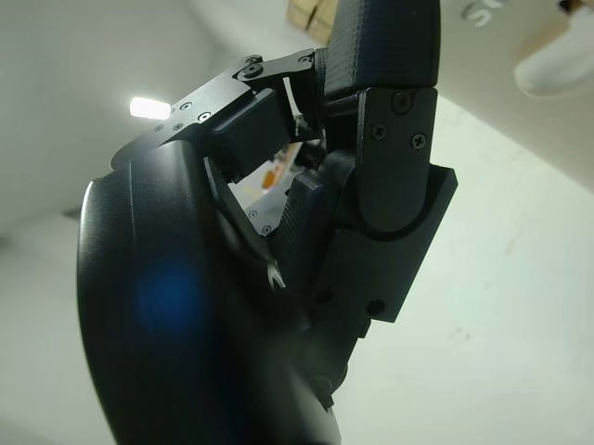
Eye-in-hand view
**How far apart are pixel (424, 346) and the table at (483, 306) in real space, point to point in metres? Round it. Leave out the unit.**
0.07

**How far apart are pixel (535, 419) and pixel (393, 62) in real space, point to point in metres? Round it. Leave out the unit.**
0.20

**How far apart are pixel (456, 222) and pixel (553, 221) in real space, point to point in metres? Round it. Leave out the unit.**
0.09

**How far apart are pixel (584, 322) and pixel (483, 310) in real space, point to point in metres? Round it. Leave out the unit.**
0.07

**How far away from the viewer does the table at (483, 306) sit in metres? Round it. Leave out the unit.**
0.21

**Give the range difference of pixel (456, 222) relative to pixel (553, 221). Give it in metres. Round it. Leave out the unit.**
0.09

**Please report the distance between the lens and pixel (483, 310). Give it in metres. Round it. Leave out the unit.**
0.21

